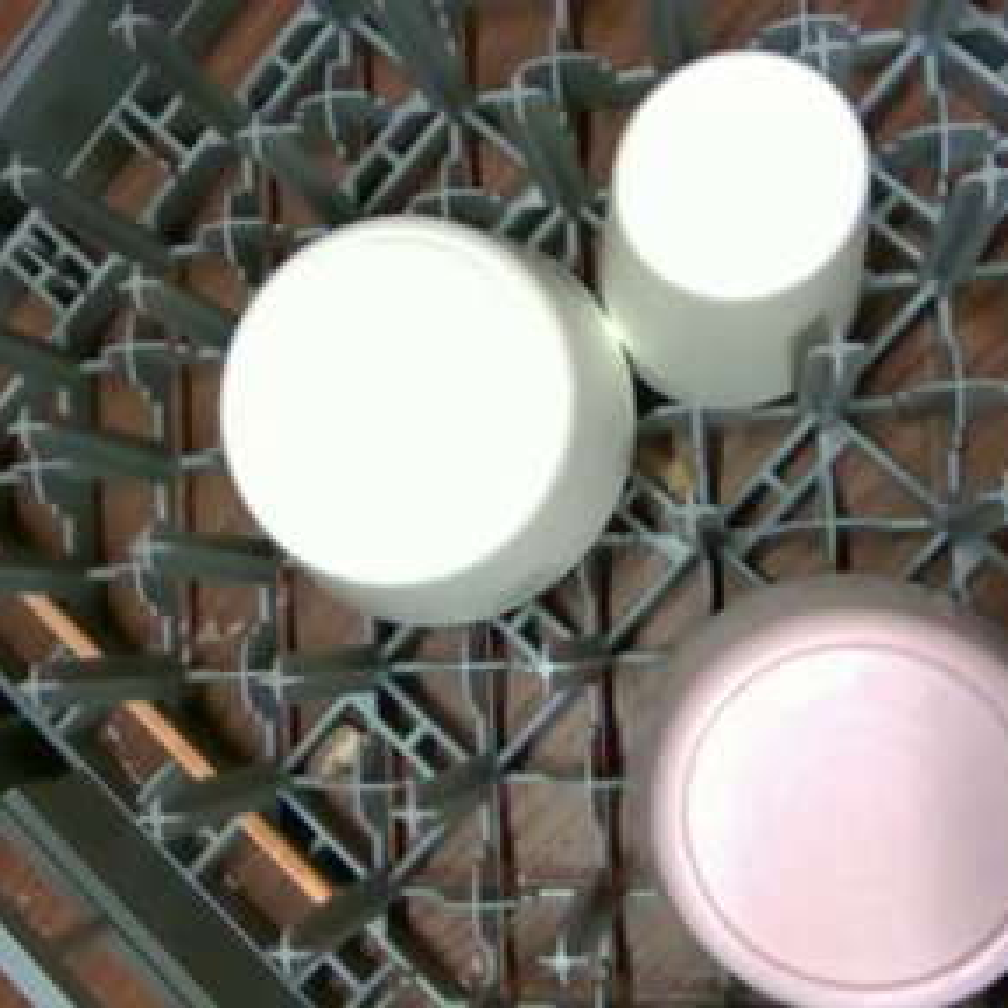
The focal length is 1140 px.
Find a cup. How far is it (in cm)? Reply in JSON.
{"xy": [425, 383], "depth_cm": 29.5}
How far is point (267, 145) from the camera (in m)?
0.31
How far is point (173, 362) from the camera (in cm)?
40.5
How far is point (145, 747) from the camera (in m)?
0.41
